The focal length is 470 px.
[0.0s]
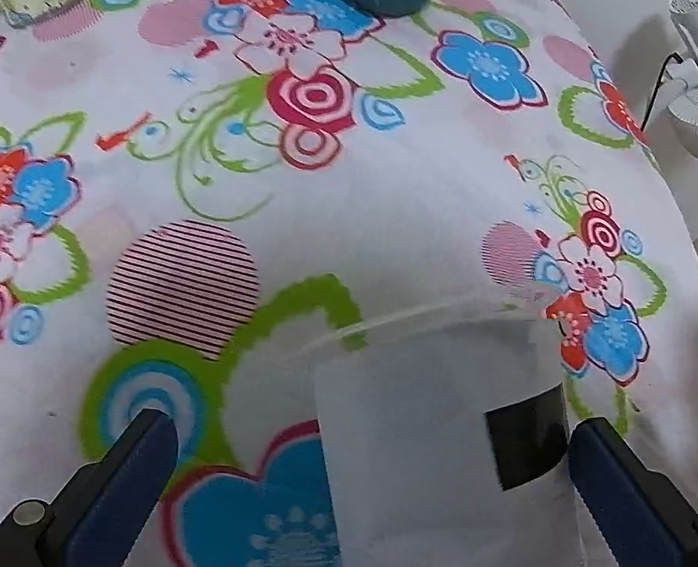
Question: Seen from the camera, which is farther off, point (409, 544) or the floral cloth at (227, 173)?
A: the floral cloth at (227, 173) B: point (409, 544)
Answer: A

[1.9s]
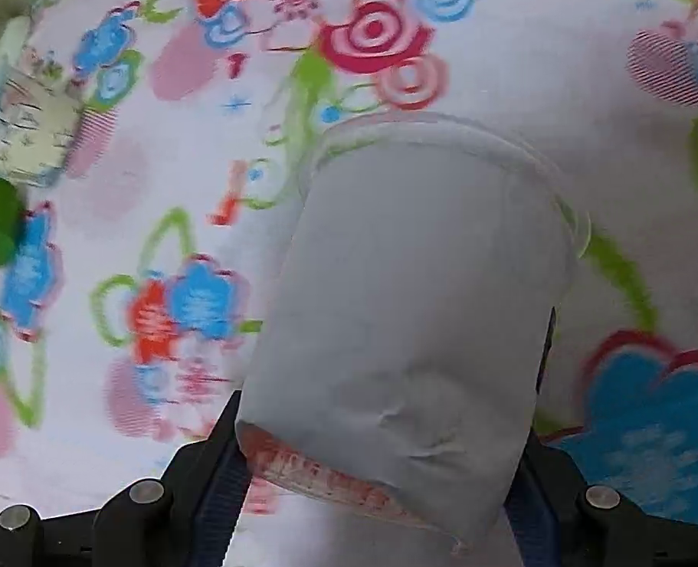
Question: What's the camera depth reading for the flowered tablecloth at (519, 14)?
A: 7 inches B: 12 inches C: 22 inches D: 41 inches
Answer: A

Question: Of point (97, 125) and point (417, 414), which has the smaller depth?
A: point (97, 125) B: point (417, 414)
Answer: B

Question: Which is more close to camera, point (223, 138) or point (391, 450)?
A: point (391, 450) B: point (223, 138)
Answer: A

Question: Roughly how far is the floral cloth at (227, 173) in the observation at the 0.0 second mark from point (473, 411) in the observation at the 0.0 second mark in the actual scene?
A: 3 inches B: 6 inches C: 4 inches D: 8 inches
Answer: B

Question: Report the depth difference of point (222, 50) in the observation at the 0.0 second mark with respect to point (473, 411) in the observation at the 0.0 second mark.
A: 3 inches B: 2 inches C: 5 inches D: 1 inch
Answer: C

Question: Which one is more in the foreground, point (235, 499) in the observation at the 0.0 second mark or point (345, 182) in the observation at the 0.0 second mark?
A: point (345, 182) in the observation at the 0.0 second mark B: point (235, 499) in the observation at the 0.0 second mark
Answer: B

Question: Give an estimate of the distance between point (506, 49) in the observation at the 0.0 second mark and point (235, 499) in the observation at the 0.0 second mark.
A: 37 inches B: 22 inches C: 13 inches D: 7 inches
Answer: C

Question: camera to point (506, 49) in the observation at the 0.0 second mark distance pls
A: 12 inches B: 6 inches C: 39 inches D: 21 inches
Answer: A

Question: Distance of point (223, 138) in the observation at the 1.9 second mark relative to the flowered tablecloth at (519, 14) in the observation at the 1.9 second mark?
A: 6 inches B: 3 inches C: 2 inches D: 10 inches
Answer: A

